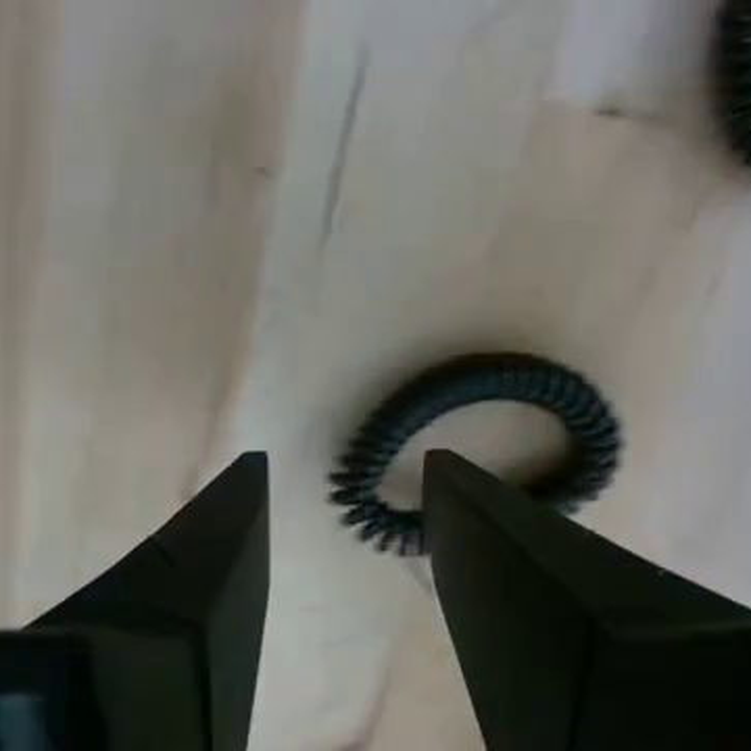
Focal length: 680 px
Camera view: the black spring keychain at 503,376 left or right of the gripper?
Right.
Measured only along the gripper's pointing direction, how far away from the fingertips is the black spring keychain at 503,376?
Approximately 2.6 cm.
